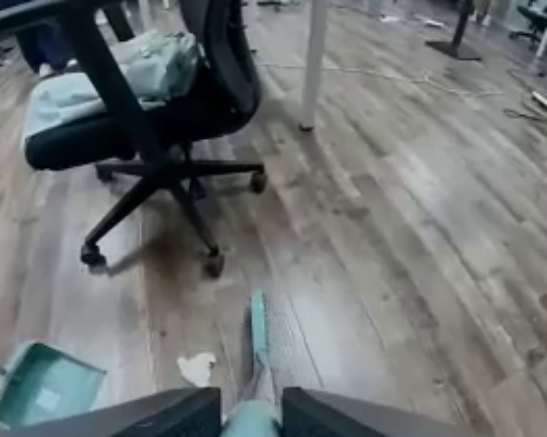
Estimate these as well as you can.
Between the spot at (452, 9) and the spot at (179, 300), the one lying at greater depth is the spot at (452, 9).
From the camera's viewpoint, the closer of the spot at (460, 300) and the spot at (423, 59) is the spot at (460, 300).
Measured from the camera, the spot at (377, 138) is 140 centimetres away.
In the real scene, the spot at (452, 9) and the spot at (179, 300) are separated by 569 centimetres, point to point.
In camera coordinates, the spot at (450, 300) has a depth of 85 centimetres.
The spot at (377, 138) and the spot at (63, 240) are 136 centimetres apart.
